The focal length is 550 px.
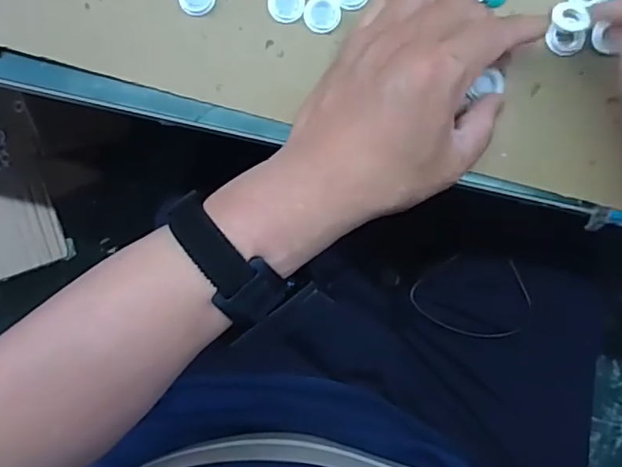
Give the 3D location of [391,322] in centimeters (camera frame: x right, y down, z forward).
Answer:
(7.0, 7.7, 48.6)

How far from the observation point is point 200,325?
28.9 cm

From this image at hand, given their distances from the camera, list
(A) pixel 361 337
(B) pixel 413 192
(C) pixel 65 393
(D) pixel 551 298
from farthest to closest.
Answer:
(D) pixel 551 298
(A) pixel 361 337
(B) pixel 413 192
(C) pixel 65 393

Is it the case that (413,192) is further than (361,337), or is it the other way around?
(361,337)

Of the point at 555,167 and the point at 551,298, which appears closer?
the point at 555,167

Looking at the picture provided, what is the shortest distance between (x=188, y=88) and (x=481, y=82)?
18.4cm

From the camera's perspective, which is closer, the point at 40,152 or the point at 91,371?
the point at 91,371

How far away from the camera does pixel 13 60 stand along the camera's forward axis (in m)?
0.34

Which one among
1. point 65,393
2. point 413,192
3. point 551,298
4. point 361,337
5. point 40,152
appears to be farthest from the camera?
point 40,152

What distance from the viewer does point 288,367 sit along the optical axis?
44.4cm

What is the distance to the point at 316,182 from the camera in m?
0.29

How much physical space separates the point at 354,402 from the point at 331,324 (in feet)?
0.21

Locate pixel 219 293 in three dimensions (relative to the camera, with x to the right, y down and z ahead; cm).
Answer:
(-4.8, 3.1, 28.7)

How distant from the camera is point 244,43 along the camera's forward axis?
0.34 metres

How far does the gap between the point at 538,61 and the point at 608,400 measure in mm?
928

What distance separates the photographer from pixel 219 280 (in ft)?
0.94

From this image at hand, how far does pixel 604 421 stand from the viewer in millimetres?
1072

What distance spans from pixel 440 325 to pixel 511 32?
27.3cm

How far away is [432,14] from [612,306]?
95.1 cm

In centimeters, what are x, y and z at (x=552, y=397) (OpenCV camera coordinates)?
(20.9, 14.2, 49.5)

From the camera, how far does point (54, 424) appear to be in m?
0.27

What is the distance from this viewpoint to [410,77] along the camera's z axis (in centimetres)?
27.7

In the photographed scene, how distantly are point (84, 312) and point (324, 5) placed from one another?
9.09 inches
